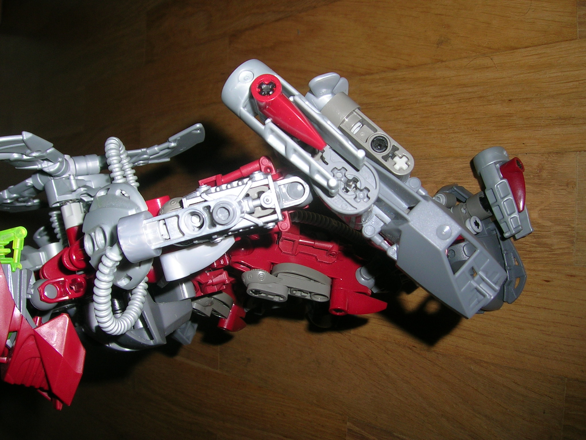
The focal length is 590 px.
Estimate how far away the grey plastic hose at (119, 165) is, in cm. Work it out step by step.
Edge pixels: (115, 136), (130, 184)
Real size ≈ 2.0 cm
Size in pixels = √((130 - 115)² + (184 - 136)²) = 50 px
Distance from the camera = focal length × real size / size in pixels = 590 × 2.0 / 50 = 23.6 cm
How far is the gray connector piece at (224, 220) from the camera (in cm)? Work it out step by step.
Edge pixels: (118, 238), (310, 188)
Real size ≈ 5.4 cm
Size in pixels = √((310 - 118)² + (238 - 188)²) = 198 px
Distance from the camera = focal length × real size / size in pixels = 590 × 5.4 / 198 = 16.1 cm
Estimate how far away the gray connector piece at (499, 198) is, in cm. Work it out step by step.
Edge pixels: (491, 147), (525, 236)
Real size ≈ 4.1 cm
Size in pixels = √((525 - 491)² + (236 - 147)²) = 95 px
Distance from the camera = focal length × real size / size in pixels = 590 × 4.1 / 95 = 25.5 cm
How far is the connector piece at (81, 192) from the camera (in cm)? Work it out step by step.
Edge pixels: (45, 192), (110, 182)
Real size ≈ 2.6 cm
Size in pixels = √((110 - 45)² + (192 - 182)²) = 66 px
Distance from the camera = focal length × real size / size in pixels = 590 × 2.6 / 66 = 23.2 cm
